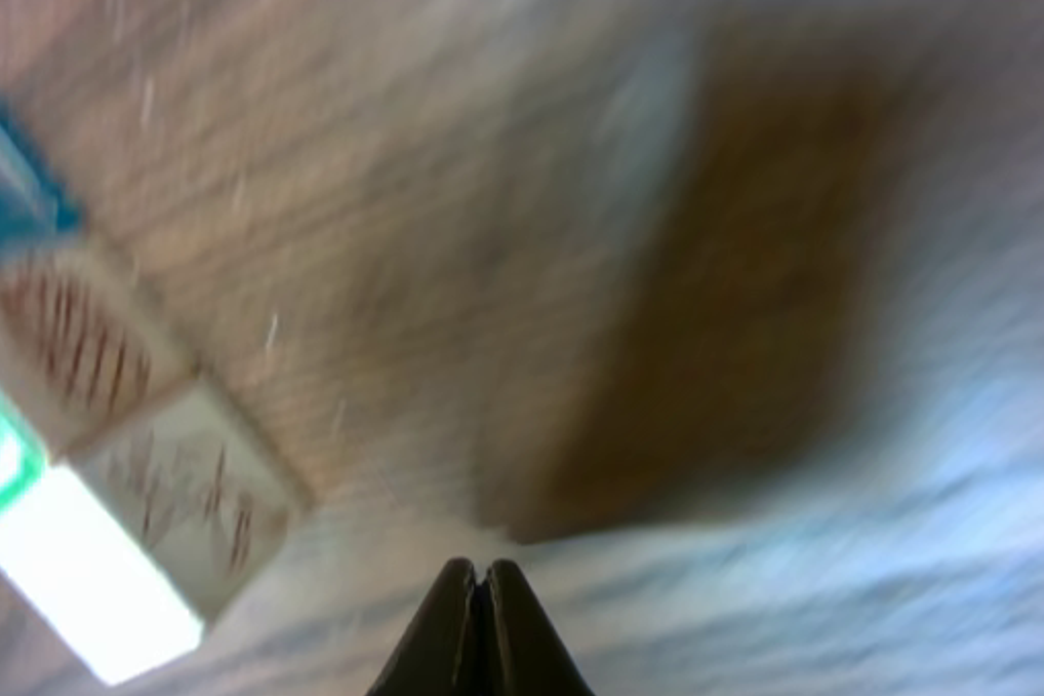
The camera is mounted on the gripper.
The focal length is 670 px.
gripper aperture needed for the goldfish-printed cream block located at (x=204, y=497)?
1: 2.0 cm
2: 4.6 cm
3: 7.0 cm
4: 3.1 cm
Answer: 4: 3.1 cm
